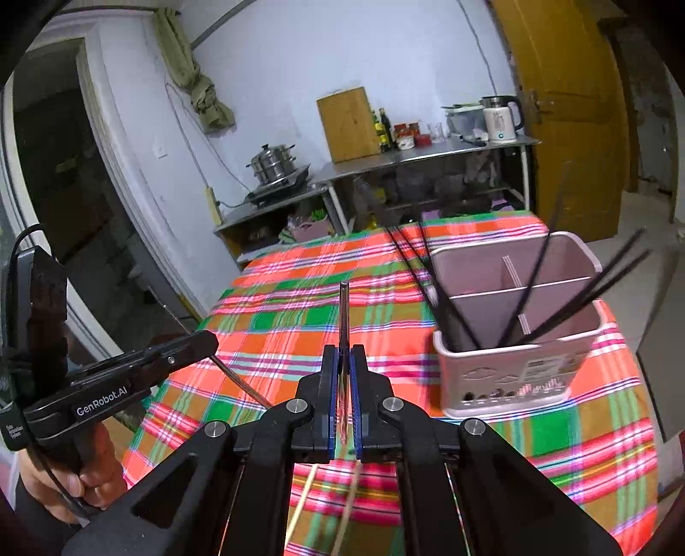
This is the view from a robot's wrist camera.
Q: Looking at this photo, what's the depth of the pink divided utensil holder near (x=513, y=377)?
1. 0.094 m
2. 0.169 m
A: 2.
Q: how far away is the pink divided utensil holder near (x=513, y=377) from the point at (x=393, y=415)
1. 0.262 m
2. 0.161 m
A: 2.
Q: What's the camera depth reading for the point at (x=279, y=82)?
1. 1.242 m
2. 0.704 m
3. 2.192 m
A: 1.
